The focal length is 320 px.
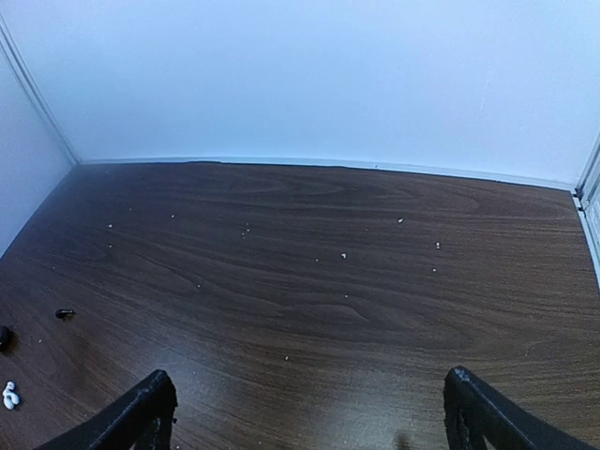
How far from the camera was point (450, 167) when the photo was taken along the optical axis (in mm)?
445

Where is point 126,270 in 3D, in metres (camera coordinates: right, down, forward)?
(-0.263, 0.070, 0.415)

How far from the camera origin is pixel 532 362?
0.24 m

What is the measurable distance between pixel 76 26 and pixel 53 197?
16.78 inches

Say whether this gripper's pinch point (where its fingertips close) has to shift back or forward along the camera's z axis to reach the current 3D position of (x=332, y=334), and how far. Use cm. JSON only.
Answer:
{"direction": "forward", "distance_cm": 21.6}

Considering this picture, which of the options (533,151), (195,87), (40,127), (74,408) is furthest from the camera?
(40,127)

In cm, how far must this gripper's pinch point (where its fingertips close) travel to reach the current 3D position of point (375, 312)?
23.7

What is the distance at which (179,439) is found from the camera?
25.0 centimetres

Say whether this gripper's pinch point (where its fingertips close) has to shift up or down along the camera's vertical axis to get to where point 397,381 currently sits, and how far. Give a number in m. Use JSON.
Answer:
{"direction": "down", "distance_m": 0.092}

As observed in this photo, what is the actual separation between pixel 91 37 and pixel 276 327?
0.60 metres

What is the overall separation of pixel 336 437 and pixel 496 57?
451 mm

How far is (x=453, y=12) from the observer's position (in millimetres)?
288

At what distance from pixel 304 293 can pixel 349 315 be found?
57 millimetres

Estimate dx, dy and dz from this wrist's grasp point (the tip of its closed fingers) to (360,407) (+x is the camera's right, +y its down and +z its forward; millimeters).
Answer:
(49, 112, 160)

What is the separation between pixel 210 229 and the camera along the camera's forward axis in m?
0.44

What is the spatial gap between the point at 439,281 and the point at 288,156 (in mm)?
321

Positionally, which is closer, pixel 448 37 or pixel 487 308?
pixel 487 308

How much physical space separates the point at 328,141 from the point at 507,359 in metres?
0.39

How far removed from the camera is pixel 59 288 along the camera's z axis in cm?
41.6

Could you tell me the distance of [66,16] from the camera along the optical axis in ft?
1.33

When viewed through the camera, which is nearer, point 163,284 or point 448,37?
point 448,37

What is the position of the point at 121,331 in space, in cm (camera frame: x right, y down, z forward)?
(-23.5, 13.9, 34.6)

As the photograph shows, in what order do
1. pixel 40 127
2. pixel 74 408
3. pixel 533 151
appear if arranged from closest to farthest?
pixel 74 408 → pixel 533 151 → pixel 40 127

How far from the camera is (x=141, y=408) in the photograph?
0.07 meters

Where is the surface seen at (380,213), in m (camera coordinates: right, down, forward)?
(0.098, -0.013, 0.406)

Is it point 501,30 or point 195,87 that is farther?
point 195,87

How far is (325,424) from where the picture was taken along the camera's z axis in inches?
9.72
